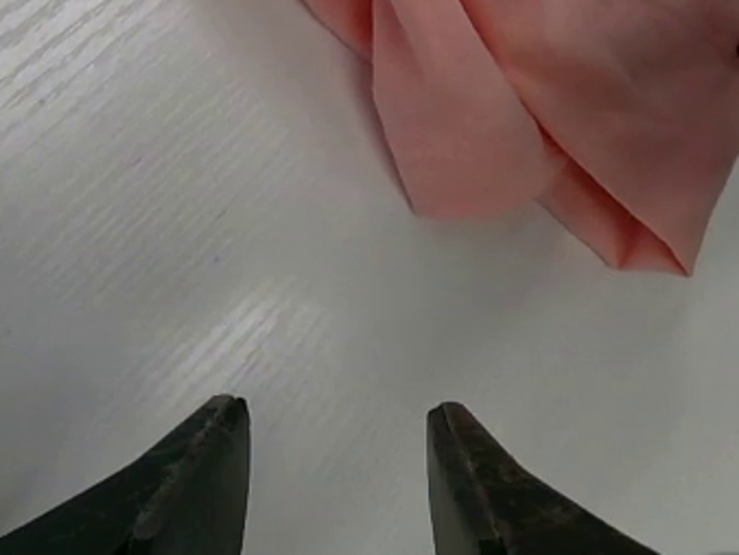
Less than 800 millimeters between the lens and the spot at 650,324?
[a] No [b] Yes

b

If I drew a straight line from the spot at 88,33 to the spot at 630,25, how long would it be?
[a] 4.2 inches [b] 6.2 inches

b

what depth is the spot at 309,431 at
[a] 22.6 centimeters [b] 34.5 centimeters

a

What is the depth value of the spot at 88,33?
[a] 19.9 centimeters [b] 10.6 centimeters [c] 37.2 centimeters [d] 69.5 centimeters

a

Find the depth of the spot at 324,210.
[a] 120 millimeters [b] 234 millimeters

b

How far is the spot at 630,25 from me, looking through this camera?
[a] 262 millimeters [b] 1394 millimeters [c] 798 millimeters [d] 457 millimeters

a

